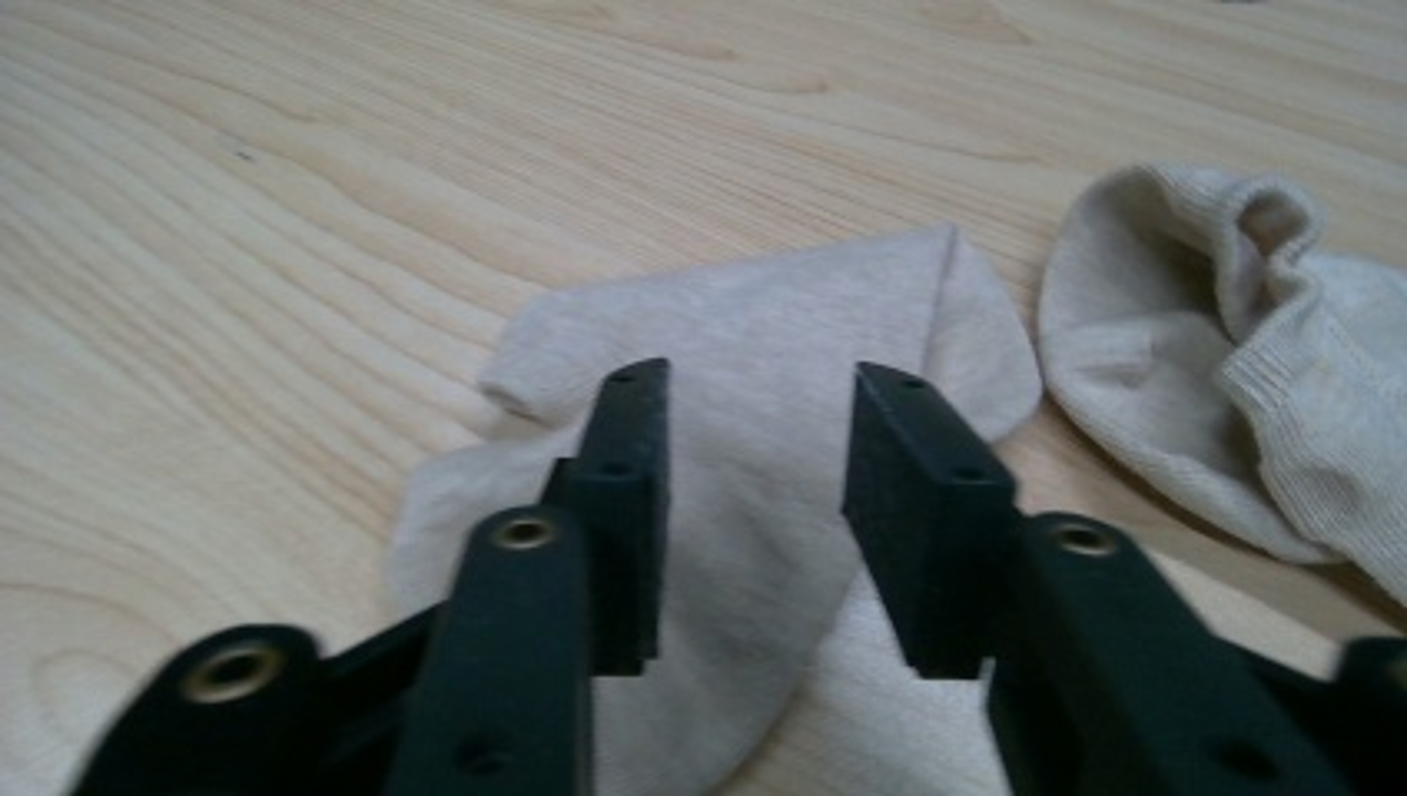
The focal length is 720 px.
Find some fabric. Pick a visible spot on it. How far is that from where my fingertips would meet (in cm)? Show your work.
Where the fingertips would meet: pixel (759, 439), depth ≈ 11.2 cm
Fabric: pixel (1292, 426), depth ≈ 12.0 cm
Ahead = object depth − fingertip depth = 12.0 − 11.2 = 0.8 cm
Right of the fingertips ≈ 9.1 cm
Down from the fingertips ≈ -0.2 cm
Distance = √(ahead² + right² + down²) = √(0.8² + 9.1² + (-0.2)²) = 9.1 cm
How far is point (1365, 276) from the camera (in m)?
0.16
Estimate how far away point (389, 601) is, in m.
0.13
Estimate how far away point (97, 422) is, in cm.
14.7
